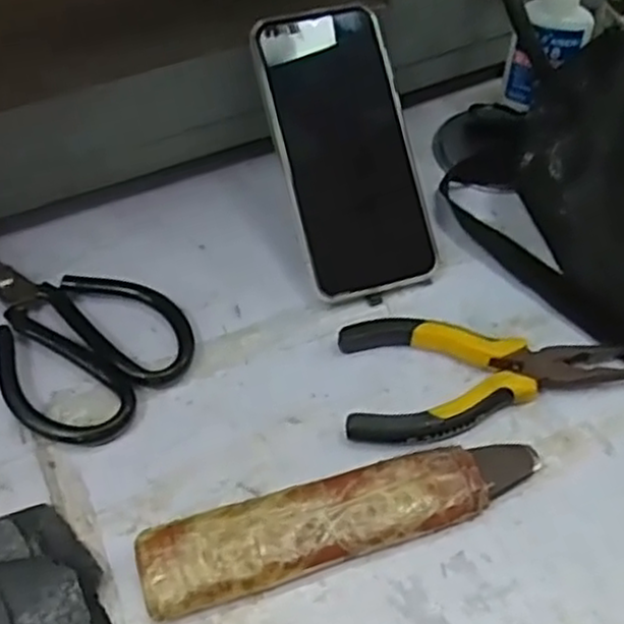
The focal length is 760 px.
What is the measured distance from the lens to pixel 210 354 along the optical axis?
0.415 m

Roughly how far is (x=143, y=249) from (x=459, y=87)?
0.261m

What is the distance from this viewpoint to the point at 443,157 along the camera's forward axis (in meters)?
0.509

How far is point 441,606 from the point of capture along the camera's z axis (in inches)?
13.11

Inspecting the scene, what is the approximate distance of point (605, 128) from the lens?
40.8 centimetres

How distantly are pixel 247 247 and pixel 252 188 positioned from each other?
4.9 cm

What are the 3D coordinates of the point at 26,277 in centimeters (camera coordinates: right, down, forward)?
(-16.3, -2.0, 42.8)

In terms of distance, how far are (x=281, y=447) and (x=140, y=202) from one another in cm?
20.0

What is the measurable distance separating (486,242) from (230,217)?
15.8cm

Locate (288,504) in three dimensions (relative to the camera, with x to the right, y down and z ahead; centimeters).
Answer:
(-1.1, 8.7, 34.3)

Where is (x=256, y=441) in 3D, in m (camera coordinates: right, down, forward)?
(-0.028, 0.066, 0.383)

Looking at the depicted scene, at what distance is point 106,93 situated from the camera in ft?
1.390

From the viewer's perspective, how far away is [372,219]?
1.438ft

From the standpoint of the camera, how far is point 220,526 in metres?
0.336

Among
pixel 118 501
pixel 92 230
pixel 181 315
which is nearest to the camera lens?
pixel 118 501

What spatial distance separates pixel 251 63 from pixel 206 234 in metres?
0.104

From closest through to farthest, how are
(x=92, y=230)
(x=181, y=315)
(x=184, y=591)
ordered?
(x=184, y=591)
(x=181, y=315)
(x=92, y=230)

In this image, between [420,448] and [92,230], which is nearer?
[420,448]

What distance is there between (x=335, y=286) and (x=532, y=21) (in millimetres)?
227

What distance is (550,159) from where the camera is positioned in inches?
17.20

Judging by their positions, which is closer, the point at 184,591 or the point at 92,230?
the point at 184,591

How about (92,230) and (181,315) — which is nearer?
(181,315)

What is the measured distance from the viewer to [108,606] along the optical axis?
1.087 ft
